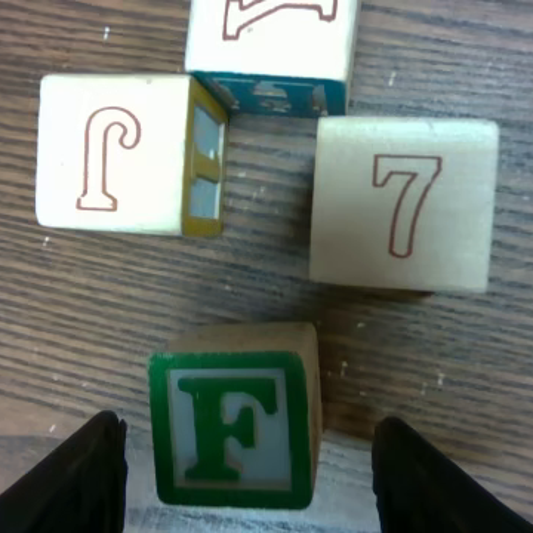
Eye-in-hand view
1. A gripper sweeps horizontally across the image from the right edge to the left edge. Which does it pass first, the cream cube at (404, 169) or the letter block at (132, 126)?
the cream cube
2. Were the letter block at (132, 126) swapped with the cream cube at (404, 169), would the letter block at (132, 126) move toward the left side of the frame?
no
